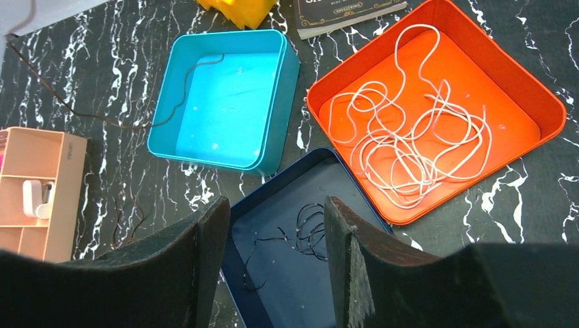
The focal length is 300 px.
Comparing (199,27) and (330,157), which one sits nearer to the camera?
(330,157)

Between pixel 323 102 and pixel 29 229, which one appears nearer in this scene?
pixel 323 102

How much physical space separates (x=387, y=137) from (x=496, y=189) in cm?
12.4

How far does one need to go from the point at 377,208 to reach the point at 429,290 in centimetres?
25.3

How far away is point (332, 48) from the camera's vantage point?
407 millimetres

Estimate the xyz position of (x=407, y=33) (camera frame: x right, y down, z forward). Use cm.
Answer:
(14.0, -15.8, 34.9)

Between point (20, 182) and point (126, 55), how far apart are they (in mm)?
286

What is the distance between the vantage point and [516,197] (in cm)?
29.9

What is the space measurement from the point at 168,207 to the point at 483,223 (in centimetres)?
41.6

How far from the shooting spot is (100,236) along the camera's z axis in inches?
19.42

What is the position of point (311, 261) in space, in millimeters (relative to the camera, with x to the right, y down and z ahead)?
(25, 114, 359)

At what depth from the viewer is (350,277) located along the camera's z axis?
0.085 m

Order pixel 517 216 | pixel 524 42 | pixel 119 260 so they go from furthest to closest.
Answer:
pixel 524 42, pixel 517 216, pixel 119 260

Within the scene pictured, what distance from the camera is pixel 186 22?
0.519 m

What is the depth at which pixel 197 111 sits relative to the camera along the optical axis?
467 mm

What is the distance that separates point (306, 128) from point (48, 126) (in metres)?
0.557

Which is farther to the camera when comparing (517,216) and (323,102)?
(323,102)

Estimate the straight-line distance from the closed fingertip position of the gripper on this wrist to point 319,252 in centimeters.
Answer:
22.9

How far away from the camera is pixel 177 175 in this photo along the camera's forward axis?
0.459m

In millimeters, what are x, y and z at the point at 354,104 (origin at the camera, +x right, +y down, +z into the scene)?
(82, -79, 375)

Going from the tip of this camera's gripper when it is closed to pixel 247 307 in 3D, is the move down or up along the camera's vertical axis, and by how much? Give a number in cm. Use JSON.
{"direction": "down", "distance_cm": 14.4}

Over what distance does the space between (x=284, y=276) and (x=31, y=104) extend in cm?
67.6

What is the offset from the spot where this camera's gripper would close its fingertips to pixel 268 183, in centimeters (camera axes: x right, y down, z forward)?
(-1.7, 0.2, 19.8)

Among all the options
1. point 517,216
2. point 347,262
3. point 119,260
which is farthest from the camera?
point 517,216

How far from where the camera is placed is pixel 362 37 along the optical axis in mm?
394

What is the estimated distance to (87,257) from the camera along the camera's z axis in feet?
1.619

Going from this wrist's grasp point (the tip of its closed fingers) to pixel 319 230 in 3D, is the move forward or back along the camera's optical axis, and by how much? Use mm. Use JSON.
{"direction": "forward", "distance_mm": 211}
